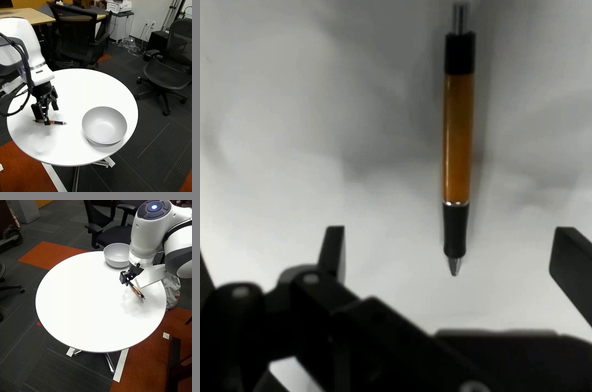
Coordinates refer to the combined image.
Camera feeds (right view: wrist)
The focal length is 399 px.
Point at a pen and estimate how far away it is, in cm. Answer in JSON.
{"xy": [458, 136], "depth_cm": 17.5}
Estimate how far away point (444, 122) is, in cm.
17.6
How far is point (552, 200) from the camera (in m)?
0.193
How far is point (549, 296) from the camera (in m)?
0.226
